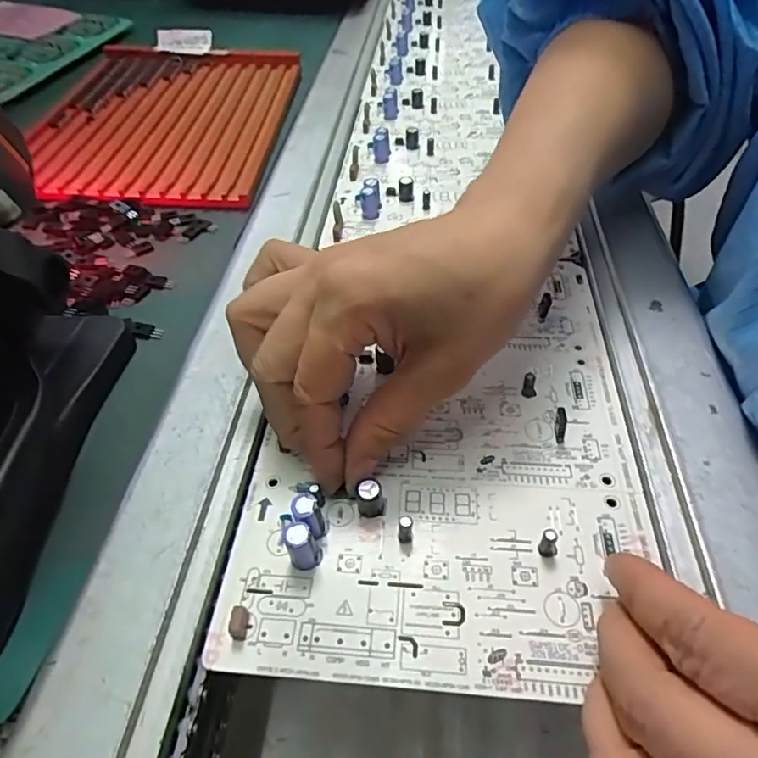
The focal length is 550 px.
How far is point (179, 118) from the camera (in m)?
0.431
